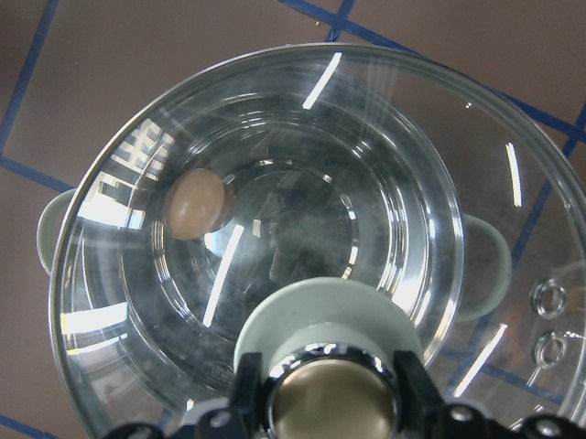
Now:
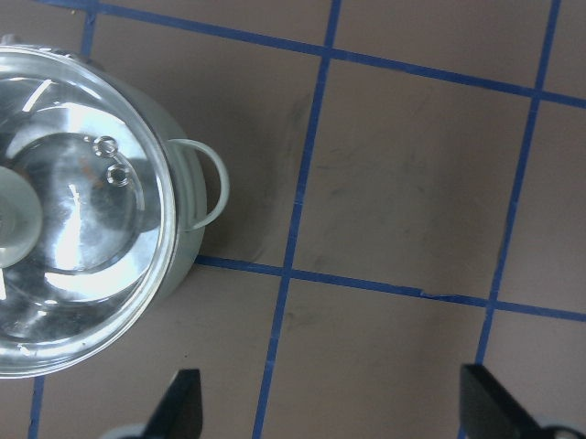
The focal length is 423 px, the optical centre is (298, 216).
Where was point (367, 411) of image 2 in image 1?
out of view
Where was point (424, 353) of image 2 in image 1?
out of view
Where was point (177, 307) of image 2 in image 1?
hidden
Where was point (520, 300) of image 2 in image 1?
out of view
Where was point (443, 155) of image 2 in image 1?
out of view
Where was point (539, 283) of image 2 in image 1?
out of view
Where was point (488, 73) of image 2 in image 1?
out of view
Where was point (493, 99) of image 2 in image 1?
out of view
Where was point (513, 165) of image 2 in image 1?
out of view
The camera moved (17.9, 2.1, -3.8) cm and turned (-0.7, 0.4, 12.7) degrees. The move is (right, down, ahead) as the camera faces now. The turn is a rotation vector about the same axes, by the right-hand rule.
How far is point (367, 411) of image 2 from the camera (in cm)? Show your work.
Same point in image 1: out of view, so can't triangulate
Depth ≈ 48.0 cm
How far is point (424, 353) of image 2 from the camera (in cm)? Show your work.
Same point in image 1: out of view, so can't triangulate
Depth ≈ 47.8 cm
